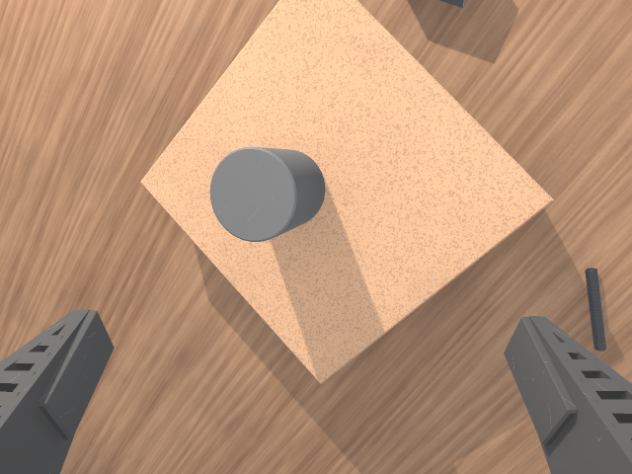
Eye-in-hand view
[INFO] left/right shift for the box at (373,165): 1.0 in to the right
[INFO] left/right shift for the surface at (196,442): 2.9 in to the left
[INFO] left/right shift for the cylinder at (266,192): 0.6 in to the left
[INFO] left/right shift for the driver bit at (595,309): 4.8 in to the right
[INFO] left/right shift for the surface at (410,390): 2.0 in to the right
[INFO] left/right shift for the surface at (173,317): 3.3 in to the left
